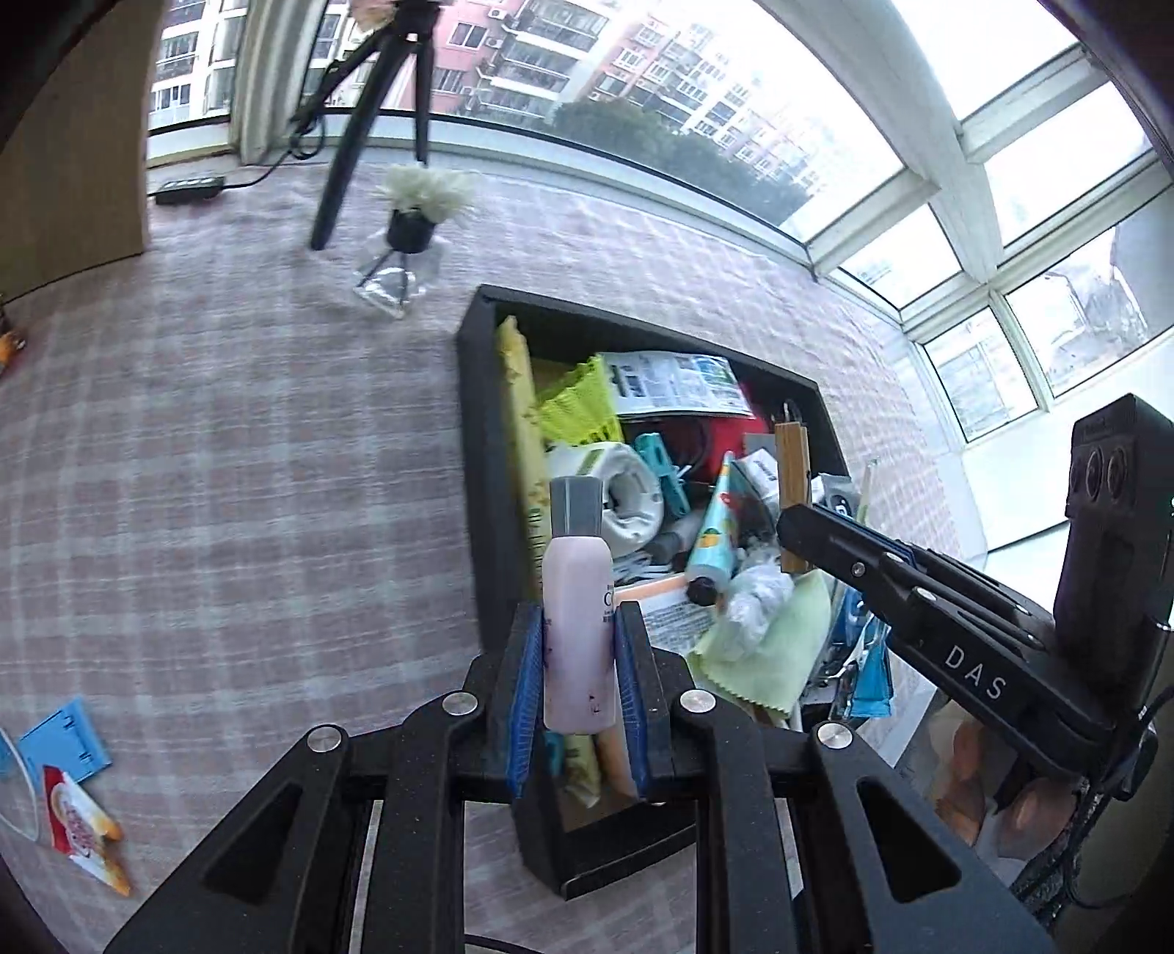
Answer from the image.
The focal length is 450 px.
The pink bottle doesn't move, so does the blue clip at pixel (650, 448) have to travel farther from the camera or closer to the camera to get to it?
A) farther
B) closer

B

Considering only the image's vertical axis, to reach the black box at pixel (577, 862), which way does the blue clip need to move?
A) up
B) down

B

To bring the pink bottle over to the black box at pixel (577, 862), does the robot need to move it down or up in the image?
A) down
B) up

A

Which is it for the blue clip to reach the black box at pixel (577, 862): farther from the camera, or closer to it?
A) farther
B) closer

B

